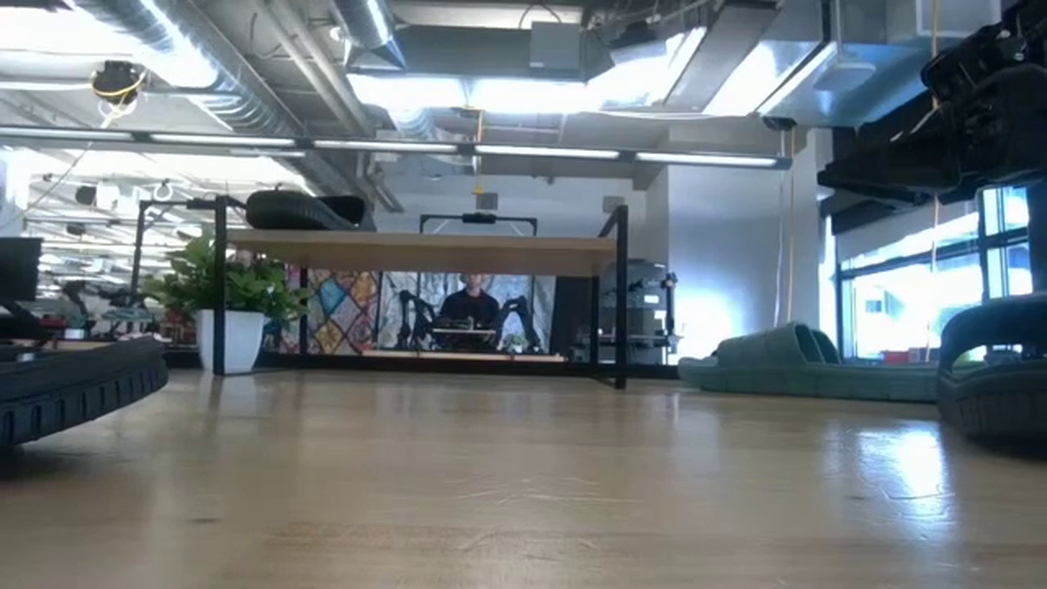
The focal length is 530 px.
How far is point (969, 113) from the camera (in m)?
0.383
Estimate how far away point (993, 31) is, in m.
0.356
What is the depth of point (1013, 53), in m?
0.353
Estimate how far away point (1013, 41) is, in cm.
35.3
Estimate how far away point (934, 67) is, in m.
0.407
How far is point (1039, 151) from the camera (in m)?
0.307
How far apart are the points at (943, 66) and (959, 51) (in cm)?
2.2
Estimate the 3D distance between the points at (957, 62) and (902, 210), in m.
0.121
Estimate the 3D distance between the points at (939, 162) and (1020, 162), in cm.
6.1
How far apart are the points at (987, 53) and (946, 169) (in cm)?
8.3
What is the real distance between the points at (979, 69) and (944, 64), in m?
0.026
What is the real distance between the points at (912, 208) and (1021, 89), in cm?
15.5
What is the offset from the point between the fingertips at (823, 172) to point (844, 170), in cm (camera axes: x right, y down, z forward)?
0.4, 0.3, -2.0
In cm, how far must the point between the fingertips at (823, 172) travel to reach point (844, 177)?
2.2
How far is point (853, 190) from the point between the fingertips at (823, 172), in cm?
3.2
